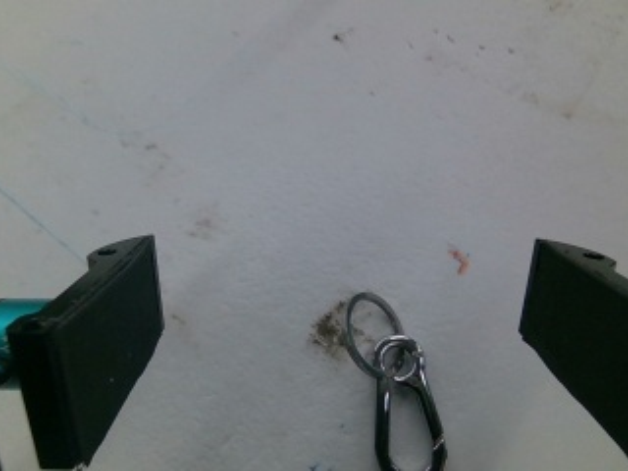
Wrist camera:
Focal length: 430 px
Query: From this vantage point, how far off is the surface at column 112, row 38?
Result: approx. 244 millimeters
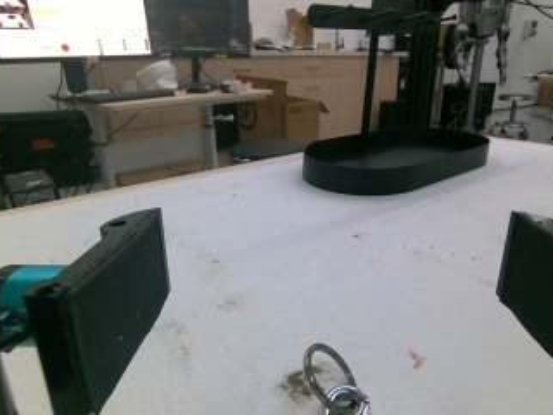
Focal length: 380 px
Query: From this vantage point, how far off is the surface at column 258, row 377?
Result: approx. 173 millimeters
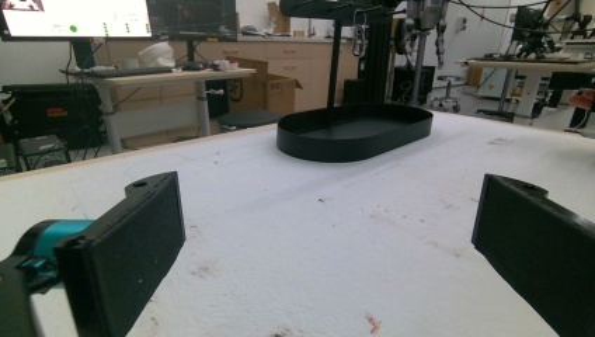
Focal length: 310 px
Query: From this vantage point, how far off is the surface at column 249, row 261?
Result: approx. 204 millimeters
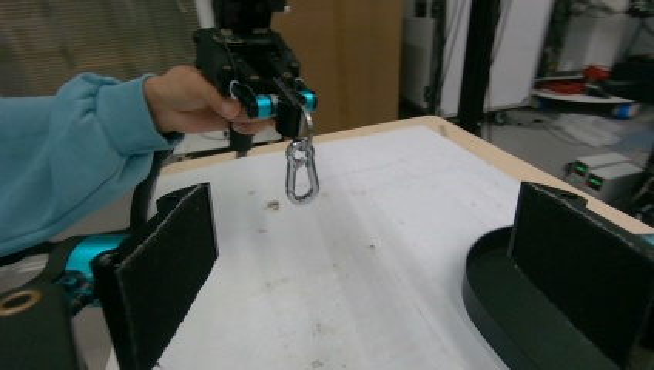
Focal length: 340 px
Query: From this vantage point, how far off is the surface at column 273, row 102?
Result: approx. 218 millimeters
